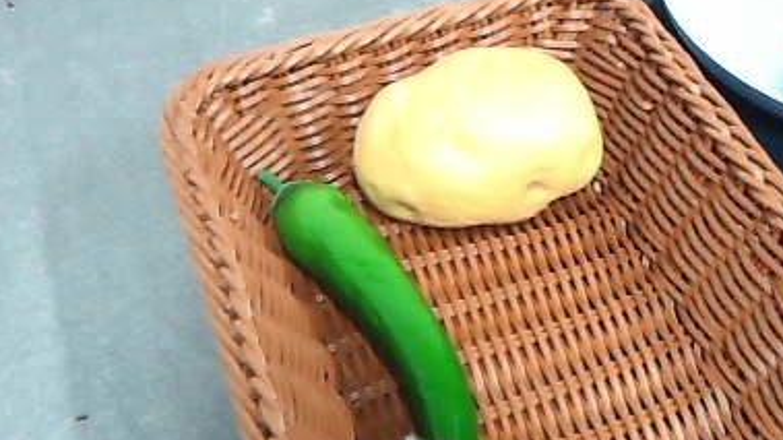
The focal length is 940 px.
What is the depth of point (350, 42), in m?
0.364
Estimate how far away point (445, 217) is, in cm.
34.7
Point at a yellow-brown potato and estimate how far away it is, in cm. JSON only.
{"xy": [478, 137], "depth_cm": 32.9}
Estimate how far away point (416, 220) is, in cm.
35.8
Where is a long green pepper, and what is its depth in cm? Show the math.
Location: (370, 294)
Edge pixels: (360, 326), (416, 284)
Apparent size = √((416 − 360)² + (326 − 284)²) = 70 px
True size ≈ 2.5 cm
Depth = focal length × true size / apparent size = 940 × 2.5 / 70 = 33.6 cm
